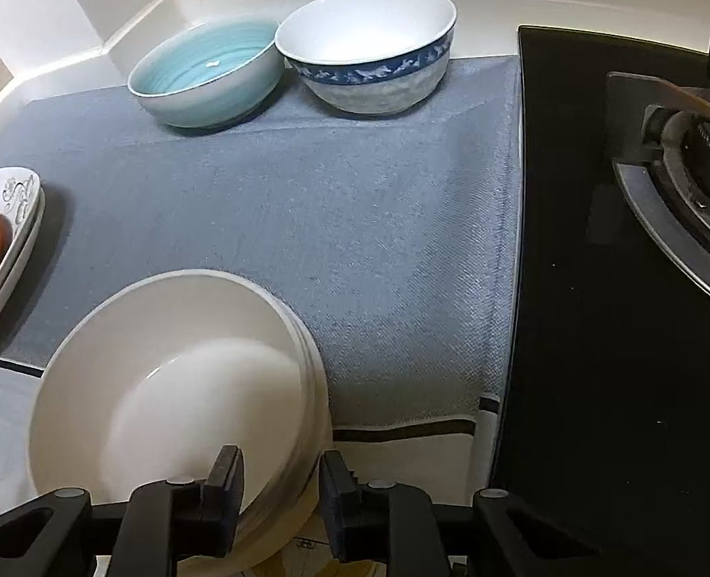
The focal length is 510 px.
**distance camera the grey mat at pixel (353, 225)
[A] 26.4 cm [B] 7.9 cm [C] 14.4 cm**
A

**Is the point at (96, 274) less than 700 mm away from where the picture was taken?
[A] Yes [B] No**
A

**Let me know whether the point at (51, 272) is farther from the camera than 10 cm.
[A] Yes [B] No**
A

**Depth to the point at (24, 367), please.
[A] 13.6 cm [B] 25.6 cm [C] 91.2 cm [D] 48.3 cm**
B

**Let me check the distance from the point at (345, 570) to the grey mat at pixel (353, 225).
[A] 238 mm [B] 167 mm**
B

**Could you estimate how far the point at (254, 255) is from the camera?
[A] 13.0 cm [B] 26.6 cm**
B

